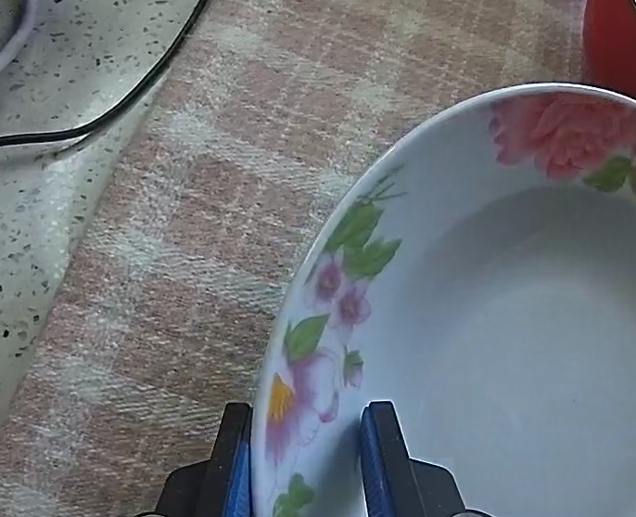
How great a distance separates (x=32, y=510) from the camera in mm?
126

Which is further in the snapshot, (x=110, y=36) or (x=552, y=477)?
(x=110, y=36)

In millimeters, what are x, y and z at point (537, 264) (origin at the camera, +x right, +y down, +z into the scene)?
(62, 2, 153)

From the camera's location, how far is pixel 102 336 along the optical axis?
14.4 centimetres

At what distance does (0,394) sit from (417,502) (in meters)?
0.140

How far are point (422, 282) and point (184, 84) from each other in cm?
9.5

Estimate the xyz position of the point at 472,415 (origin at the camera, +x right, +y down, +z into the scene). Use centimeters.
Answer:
(4.1, 4.2, 14.5)

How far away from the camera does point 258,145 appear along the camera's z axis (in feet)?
0.561

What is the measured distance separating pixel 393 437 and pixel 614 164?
3.96 inches

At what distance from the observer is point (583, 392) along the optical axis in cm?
15.3

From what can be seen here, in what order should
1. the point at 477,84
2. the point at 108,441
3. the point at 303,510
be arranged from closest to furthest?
1. the point at 303,510
2. the point at 108,441
3. the point at 477,84

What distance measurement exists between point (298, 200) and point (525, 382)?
84 millimetres

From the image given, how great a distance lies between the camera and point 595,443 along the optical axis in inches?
5.90

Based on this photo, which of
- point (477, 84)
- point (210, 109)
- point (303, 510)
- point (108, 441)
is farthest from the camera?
point (477, 84)

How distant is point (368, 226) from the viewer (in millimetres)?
122

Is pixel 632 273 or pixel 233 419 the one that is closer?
pixel 233 419

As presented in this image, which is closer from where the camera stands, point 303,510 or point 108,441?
point 303,510

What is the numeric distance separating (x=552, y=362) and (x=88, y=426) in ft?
0.424

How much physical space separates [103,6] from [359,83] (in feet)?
0.387

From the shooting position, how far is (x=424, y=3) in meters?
0.203

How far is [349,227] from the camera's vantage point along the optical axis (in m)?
0.117

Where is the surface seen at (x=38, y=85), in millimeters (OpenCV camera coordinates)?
(-108, -68, 196)

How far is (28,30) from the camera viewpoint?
19.5 centimetres
